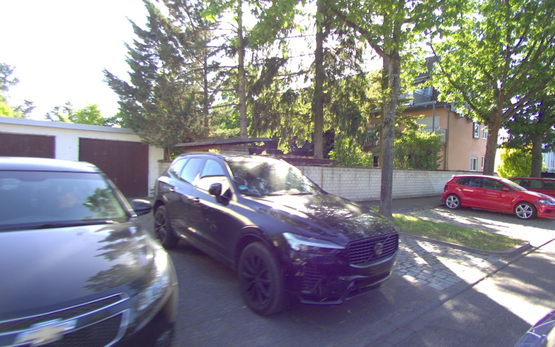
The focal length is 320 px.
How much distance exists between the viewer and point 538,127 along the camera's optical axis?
19.5m

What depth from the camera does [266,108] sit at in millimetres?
13531

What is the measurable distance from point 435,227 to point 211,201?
238 inches

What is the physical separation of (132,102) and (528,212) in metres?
14.5

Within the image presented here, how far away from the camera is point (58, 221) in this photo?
253 cm

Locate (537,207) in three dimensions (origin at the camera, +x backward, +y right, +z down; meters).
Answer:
(-10.72, 9.00, 1.12)

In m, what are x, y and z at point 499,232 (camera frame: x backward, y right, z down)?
(-7.76, 5.56, 1.41)

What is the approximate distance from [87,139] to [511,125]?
24.3 m

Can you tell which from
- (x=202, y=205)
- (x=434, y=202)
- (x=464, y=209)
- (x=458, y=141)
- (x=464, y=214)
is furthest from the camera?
(x=458, y=141)

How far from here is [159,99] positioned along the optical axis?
472 inches

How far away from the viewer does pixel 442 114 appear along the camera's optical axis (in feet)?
83.8

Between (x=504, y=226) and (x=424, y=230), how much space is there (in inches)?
135

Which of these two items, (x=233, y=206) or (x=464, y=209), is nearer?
(x=233, y=206)

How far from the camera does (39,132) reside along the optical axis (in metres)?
10.6

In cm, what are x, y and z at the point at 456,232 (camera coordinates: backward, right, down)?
(-728, 420, 133)

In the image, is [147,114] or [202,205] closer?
[202,205]

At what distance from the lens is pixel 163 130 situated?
11272mm

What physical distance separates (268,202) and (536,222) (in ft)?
34.7

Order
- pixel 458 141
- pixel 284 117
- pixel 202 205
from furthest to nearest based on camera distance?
pixel 458 141 > pixel 284 117 > pixel 202 205

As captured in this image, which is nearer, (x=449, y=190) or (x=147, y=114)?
(x=147, y=114)

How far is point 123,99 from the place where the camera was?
11354 millimetres

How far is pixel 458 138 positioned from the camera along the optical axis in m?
25.9

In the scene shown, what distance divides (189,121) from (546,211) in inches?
519
